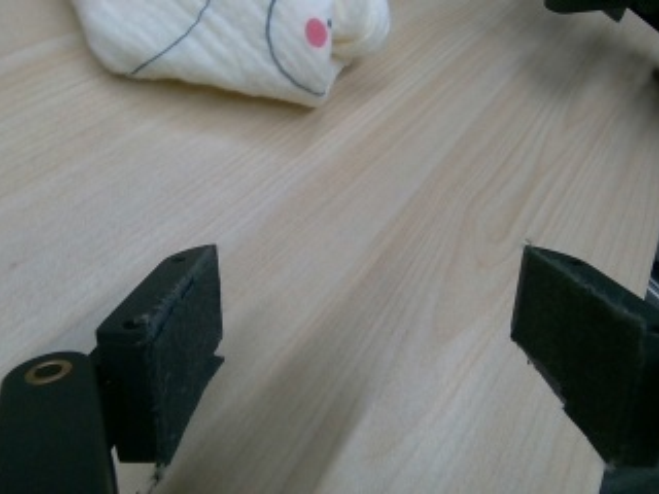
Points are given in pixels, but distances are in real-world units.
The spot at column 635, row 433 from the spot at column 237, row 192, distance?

approx. 4.7 inches

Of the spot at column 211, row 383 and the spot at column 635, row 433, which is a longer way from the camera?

the spot at column 211, row 383

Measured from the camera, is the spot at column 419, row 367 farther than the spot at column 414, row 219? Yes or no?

no

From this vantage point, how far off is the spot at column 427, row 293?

approx. 6.2 inches

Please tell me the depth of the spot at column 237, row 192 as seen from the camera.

approx. 5.8 inches

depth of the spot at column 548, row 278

approx. 3.5 inches

